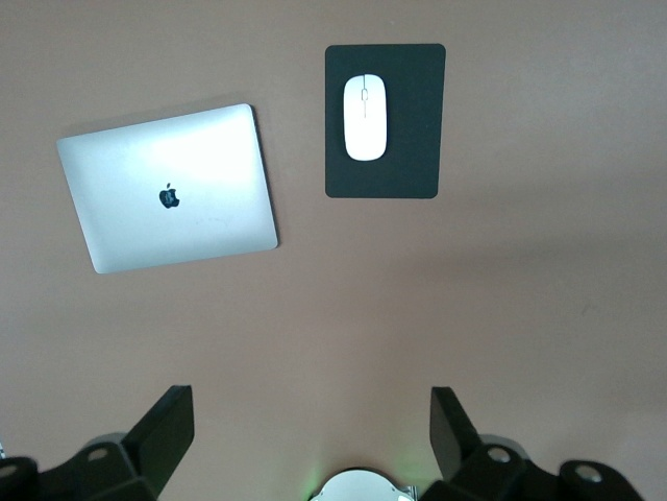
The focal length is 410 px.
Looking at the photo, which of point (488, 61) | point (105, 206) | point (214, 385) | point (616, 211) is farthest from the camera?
point (214, 385)

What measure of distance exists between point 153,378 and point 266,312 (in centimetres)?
23.8

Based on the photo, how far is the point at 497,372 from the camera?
0.650 metres

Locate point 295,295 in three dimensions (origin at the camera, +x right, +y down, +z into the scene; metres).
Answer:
(-0.065, 0.065, 0.640)

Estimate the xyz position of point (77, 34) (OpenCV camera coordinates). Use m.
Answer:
(-0.368, -0.312, 0.568)

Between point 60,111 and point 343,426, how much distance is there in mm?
666

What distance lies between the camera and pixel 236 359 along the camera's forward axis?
0.673 meters

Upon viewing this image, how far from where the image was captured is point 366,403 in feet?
2.223

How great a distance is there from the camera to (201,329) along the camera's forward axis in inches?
26.14

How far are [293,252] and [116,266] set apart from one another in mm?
289

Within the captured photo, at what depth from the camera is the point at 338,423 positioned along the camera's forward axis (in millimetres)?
690

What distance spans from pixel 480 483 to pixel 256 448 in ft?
2.317

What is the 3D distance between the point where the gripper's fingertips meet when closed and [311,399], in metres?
0.550

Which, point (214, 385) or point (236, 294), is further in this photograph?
point (214, 385)

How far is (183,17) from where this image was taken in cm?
55.4

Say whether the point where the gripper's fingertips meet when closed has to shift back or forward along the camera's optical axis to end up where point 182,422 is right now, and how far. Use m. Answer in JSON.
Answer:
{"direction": "back", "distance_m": 0.021}

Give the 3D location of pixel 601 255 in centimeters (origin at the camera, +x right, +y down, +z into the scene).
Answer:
(39.5, 0.0, 59.6)

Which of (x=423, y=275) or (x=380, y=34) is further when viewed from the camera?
(x=423, y=275)

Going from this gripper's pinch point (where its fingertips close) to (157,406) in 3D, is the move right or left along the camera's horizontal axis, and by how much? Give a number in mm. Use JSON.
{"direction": "left", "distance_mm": 48}

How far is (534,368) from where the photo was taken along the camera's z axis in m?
0.645

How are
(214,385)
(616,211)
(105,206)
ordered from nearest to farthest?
(616,211) → (105,206) → (214,385)

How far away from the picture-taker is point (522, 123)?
22.05 inches

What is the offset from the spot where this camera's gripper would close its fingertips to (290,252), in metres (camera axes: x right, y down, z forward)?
(-0.061, -0.067, 0.460)

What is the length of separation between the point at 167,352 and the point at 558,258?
25.27 inches

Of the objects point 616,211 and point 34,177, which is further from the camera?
point 34,177

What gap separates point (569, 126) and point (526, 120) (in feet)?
0.196

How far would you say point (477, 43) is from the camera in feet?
1.771
